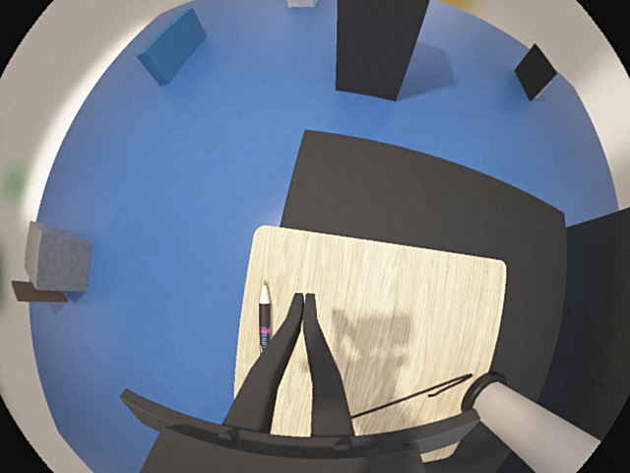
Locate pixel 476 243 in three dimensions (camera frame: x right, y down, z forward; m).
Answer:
(0.240, 0.011, 0.263)

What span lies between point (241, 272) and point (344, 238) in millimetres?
882

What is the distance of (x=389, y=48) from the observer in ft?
2.591

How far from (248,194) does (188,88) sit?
1.246m

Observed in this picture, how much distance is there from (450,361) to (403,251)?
0.592ft

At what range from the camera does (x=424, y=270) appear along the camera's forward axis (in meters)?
0.262

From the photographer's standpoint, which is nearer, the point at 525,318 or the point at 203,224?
the point at 525,318

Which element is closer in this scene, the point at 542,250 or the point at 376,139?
the point at 542,250

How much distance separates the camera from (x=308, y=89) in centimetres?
122.0

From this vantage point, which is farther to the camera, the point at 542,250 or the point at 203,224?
the point at 203,224

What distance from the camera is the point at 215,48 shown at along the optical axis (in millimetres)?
1409

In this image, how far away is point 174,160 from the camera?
118.4 cm

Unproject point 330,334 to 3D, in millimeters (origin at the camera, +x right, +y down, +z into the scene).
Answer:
(19, 122, 255)

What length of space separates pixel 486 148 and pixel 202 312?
80.80 inches

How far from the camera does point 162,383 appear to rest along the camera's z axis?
93.9cm

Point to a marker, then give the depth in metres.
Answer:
(264, 318), 0.248 metres

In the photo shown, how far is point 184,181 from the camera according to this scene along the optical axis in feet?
3.767

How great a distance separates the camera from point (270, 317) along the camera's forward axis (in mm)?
254
